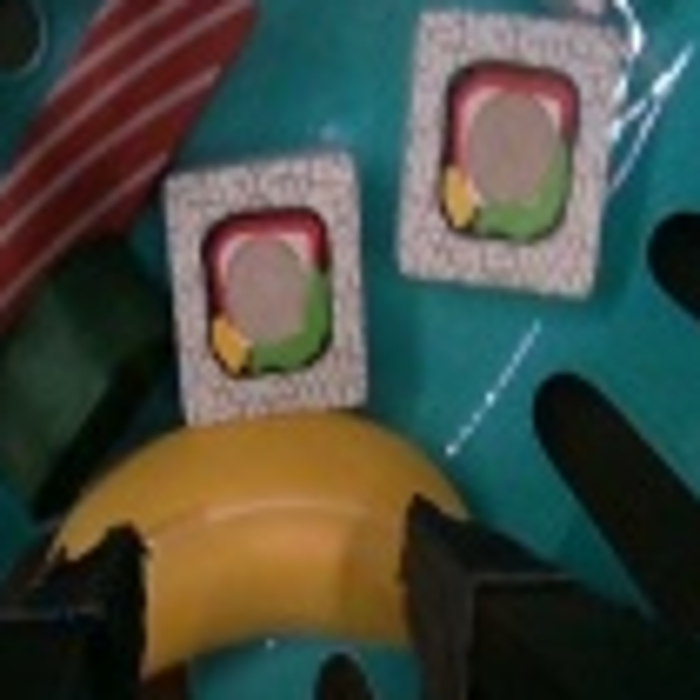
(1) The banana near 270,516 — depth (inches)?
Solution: Roughly 7.6 inches.
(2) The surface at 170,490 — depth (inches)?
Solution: Roughly 7.8 inches.
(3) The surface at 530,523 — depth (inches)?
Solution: Roughly 8.6 inches.
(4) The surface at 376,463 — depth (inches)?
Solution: Roughly 7.9 inches.
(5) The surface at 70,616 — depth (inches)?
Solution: Roughly 4.3 inches.
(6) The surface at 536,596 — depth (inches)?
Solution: Roughly 4.5 inches.
